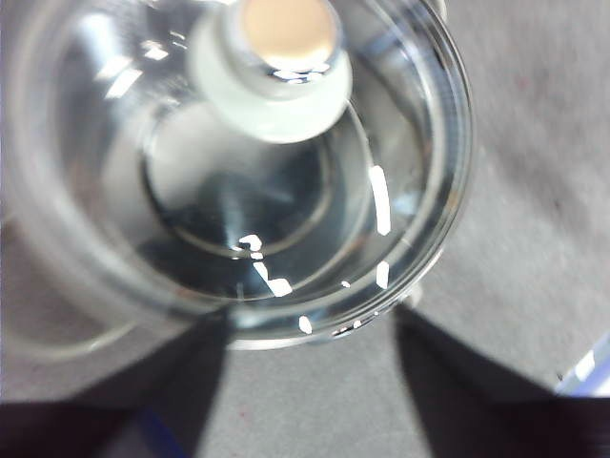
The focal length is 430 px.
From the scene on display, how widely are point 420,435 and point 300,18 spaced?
0.312 meters

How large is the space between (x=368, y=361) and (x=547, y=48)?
15.40 inches

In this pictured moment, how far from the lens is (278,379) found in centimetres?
32.5

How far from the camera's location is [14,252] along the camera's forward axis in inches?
11.81

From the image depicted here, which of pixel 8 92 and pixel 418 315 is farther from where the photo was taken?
pixel 8 92

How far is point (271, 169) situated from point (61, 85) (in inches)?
6.44

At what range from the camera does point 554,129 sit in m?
0.450

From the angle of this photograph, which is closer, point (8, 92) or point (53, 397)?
point (8, 92)

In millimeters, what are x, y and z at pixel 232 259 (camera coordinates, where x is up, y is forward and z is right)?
(-22, 327, -61)

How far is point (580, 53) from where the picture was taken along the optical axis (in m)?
0.486

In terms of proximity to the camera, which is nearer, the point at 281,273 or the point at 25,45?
the point at 25,45

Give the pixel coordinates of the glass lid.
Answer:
(286,220)

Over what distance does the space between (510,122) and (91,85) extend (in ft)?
1.239

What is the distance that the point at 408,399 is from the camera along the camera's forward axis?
1.135ft

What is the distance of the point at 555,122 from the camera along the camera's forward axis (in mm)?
452

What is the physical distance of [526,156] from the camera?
0.433m

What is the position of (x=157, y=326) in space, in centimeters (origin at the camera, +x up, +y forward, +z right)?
(-4.3, 19.3, -6.9)

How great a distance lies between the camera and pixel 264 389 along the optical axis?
1.053 ft
